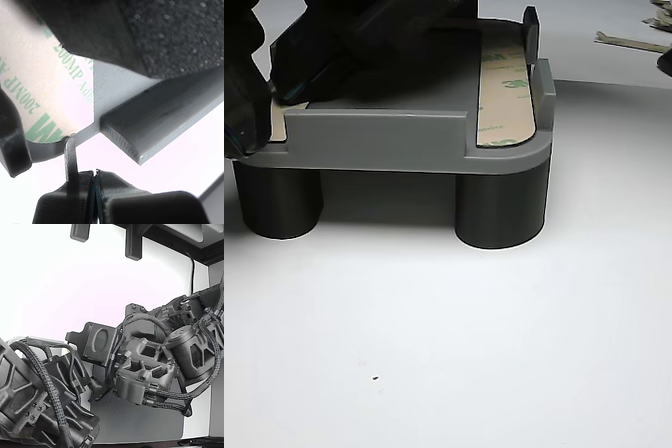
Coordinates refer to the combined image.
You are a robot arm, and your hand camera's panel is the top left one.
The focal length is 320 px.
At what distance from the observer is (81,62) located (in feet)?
0.301

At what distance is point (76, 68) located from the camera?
9.2 centimetres

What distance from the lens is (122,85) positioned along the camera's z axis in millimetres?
114

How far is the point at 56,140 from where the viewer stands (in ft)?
0.339

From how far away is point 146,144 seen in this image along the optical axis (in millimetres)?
110

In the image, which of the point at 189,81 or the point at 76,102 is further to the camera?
the point at 189,81

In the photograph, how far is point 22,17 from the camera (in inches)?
2.71

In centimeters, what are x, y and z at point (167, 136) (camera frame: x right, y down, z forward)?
(2.0, 0.9, 11.5)

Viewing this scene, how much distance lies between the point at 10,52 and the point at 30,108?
0.020 metres

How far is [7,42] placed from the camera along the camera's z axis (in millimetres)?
70

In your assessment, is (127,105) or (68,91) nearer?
(68,91)

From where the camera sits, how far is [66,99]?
9.6 centimetres

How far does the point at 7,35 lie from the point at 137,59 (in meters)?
0.032

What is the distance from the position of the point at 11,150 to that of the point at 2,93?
0.014 meters

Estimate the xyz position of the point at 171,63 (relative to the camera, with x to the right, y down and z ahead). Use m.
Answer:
(0.011, -0.009, 0.060)

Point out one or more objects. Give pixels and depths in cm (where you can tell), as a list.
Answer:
- tan film (40, 89)
- thin metal blade (70, 161)
- gray raised bar (175, 107): 12.3 cm

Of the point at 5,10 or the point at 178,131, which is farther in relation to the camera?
the point at 178,131

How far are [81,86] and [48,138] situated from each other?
2.0cm
